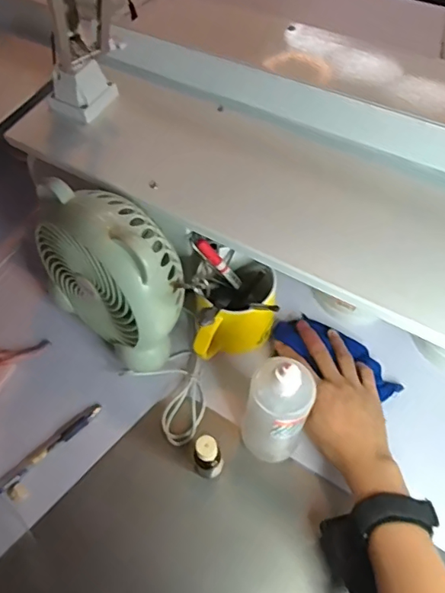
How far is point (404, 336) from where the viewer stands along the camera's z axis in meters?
0.585

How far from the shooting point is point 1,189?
83.7 centimetres

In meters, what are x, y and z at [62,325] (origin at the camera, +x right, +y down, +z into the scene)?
(-0.195, 0.035, 0.597)

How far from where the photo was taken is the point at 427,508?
0.432 meters

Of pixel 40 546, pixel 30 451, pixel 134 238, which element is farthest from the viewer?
pixel 30 451

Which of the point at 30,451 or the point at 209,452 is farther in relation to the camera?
the point at 30,451

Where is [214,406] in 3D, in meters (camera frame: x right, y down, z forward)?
(-0.010, 0.119, 0.555)

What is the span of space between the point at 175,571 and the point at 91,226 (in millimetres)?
328

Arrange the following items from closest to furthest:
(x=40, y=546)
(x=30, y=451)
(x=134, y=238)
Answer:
(x=134, y=238) < (x=40, y=546) < (x=30, y=451)

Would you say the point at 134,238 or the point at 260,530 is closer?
the point at 134,238

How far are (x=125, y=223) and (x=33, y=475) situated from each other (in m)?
0.285

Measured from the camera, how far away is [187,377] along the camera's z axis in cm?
56.9

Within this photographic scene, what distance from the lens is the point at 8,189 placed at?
0.841 meters

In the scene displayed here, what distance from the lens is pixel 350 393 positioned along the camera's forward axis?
505mm

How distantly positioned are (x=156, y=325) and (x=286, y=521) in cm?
22.5

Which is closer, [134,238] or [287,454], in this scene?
[134,238]

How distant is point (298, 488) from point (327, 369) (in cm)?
11.9

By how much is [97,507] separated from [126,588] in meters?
0.073

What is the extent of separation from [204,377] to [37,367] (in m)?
0.198

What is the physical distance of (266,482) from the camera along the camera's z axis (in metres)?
0.517

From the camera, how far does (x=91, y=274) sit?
0.484m

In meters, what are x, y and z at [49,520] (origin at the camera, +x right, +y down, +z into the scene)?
(-0.172, 0.221, 0.502)

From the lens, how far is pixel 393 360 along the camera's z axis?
1.917 ft
